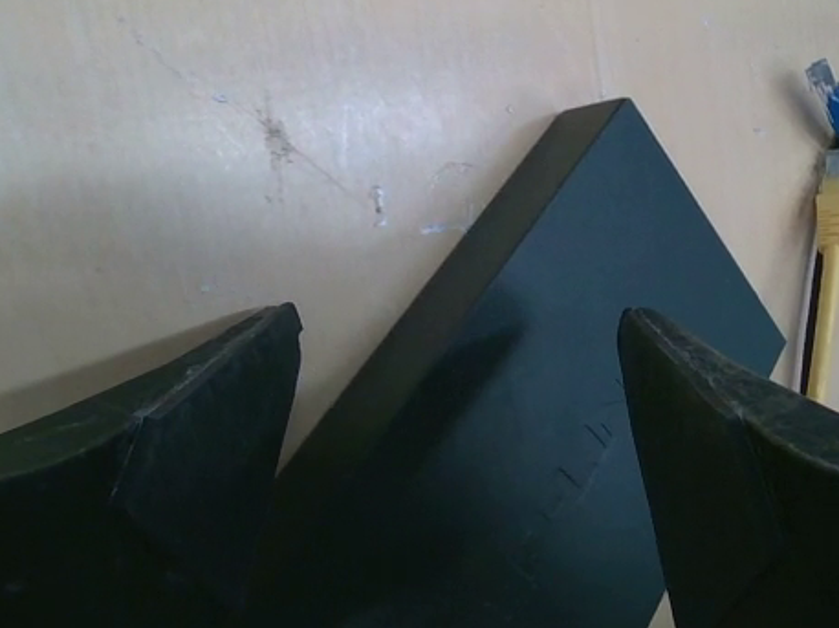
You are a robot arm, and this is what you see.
How much distance separates the camera from the yellow plug seen at <836, 191>?
Options: 0.26 m | 0.50 m
Answer: 0.26 m
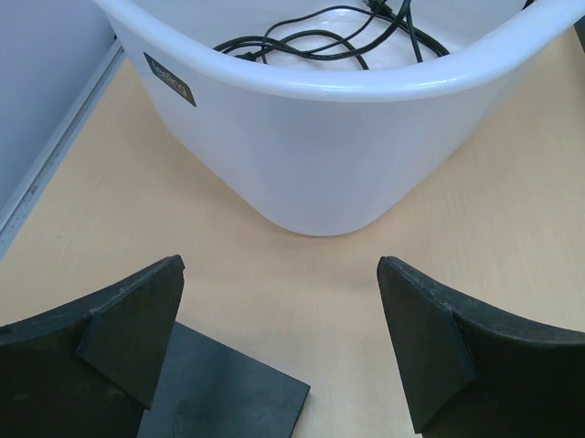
How much distance separates the camera from the white tub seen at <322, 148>?
Options: 0.16 m | 0.09 m
Answer: 0.16 m
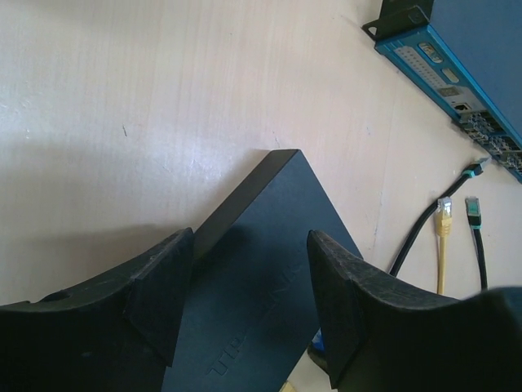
How much distance separates the camera from the yellow plug seen at <443, 216>?
Options: 0.08 m | 0.33 m | 0.16 m | 0.04 m
Answer: 0.33 m
